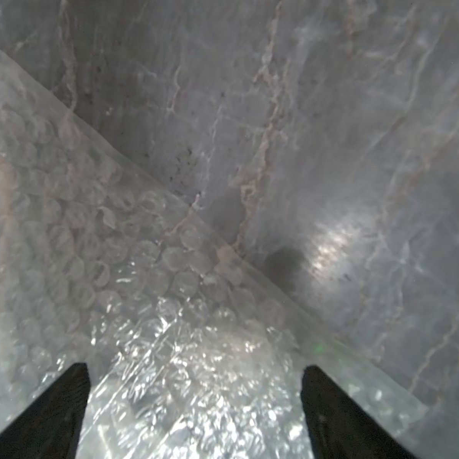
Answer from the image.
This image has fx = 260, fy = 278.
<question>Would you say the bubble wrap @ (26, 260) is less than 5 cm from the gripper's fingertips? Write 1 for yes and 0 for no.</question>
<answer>0</answer>
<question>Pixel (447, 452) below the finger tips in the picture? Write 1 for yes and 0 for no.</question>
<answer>1</answer>
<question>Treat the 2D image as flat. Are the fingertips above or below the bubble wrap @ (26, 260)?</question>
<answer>below</answer>
